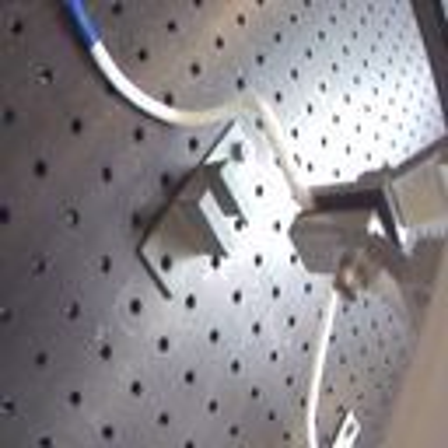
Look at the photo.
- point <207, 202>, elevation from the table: 0.028 metres.
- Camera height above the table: 0.177 metres.
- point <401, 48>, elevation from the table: 0.000 metres.
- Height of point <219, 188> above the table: 0.018 metres.
